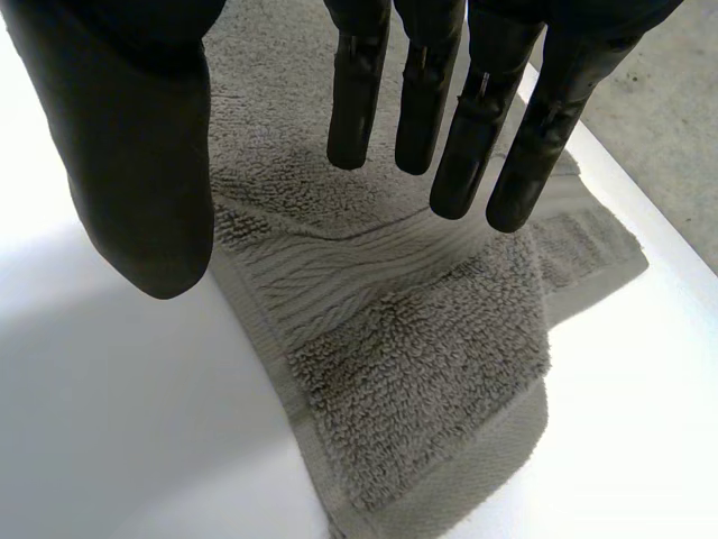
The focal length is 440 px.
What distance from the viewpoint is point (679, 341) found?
0.38 metres

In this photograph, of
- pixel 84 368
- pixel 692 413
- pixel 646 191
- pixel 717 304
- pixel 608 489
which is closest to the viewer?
pixel 84 368

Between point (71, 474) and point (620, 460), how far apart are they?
0.933 ft

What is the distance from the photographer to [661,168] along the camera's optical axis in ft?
1.88

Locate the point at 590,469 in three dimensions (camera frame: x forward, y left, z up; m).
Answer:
(0.248, -0.134, -0.116)

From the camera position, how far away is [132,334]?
173 millimetres

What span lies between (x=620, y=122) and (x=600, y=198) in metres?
0.18

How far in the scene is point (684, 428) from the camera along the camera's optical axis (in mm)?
311

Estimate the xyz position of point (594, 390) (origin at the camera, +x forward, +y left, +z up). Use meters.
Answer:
(0.283, -0.154, -0.080)

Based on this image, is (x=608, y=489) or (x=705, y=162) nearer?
(x=608, y=489)

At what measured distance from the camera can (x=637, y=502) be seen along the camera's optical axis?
0.832 ft

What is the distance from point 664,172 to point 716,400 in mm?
335

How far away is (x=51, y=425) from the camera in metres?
0.15

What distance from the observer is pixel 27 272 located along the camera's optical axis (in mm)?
166

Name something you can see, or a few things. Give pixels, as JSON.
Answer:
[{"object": "towel", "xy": [427, 370]}]

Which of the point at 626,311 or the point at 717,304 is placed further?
the point at 717,304

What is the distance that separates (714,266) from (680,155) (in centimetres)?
15.0

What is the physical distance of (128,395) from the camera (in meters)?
0.16
